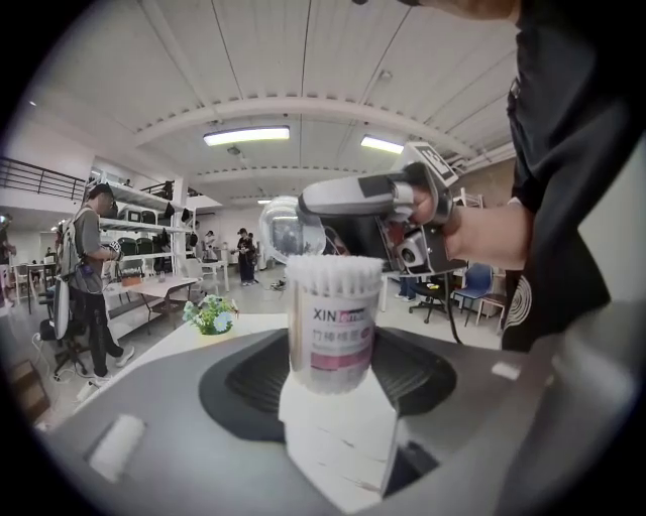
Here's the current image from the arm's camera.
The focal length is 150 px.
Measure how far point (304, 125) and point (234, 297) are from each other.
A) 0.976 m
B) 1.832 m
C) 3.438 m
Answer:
C)
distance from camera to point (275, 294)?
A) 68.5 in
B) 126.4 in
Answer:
B)
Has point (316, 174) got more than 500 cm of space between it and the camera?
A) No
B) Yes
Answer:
A)
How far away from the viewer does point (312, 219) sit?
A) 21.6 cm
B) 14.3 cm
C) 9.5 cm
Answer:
B)
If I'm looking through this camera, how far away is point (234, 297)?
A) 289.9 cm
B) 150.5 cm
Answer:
A)
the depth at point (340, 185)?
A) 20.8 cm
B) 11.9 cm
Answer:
B)
